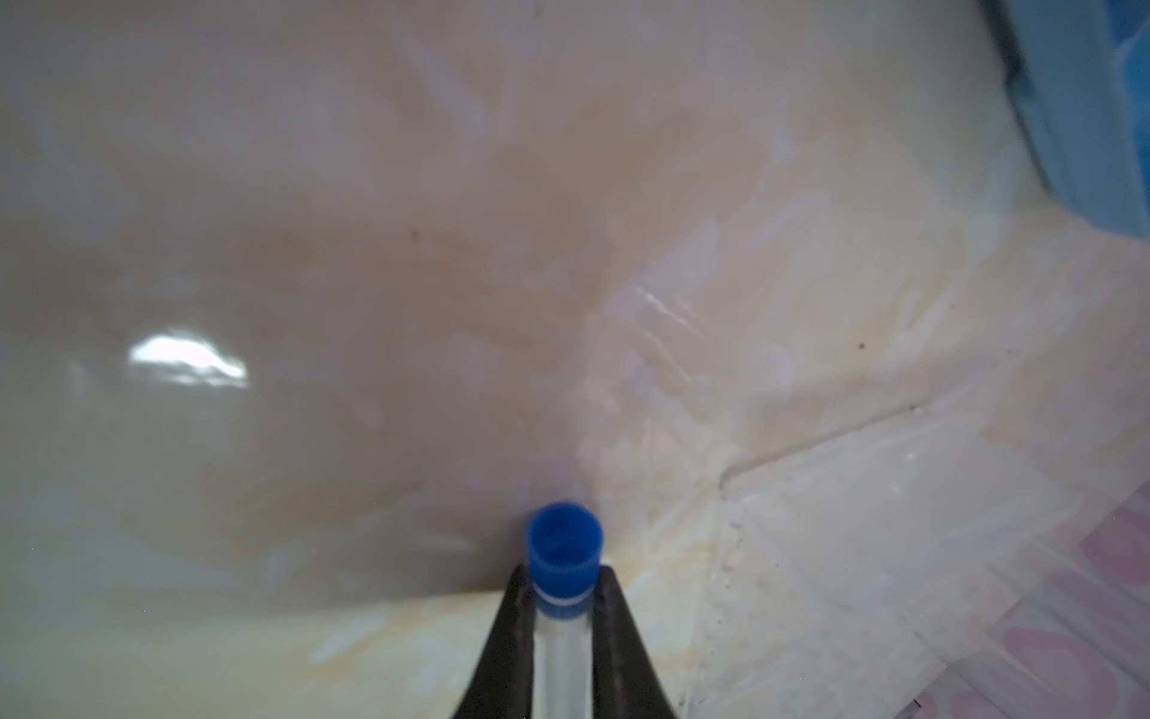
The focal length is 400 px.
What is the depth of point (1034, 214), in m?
0.101
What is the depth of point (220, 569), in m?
0.071
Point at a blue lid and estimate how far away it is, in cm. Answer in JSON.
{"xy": [565, 532], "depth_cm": 9.0}
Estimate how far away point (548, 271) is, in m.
0.066
